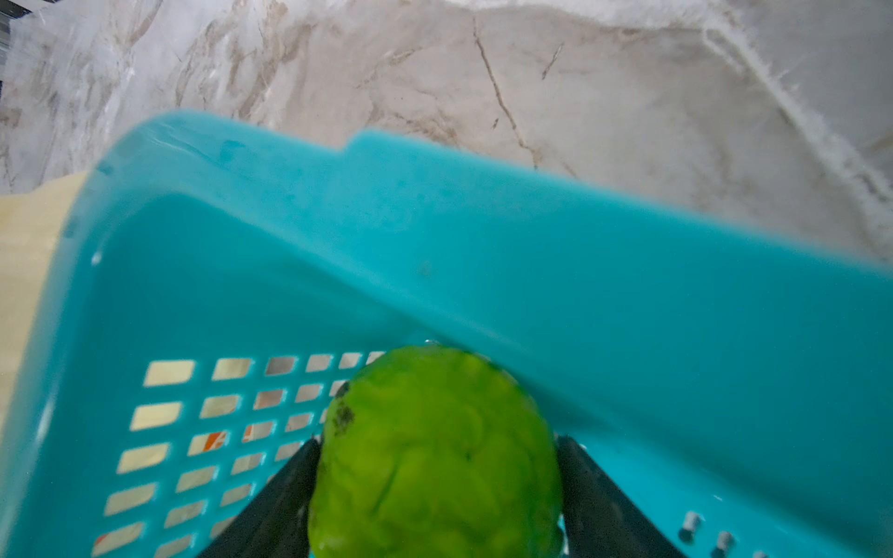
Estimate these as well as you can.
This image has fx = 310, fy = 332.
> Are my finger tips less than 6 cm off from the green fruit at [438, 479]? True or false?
true
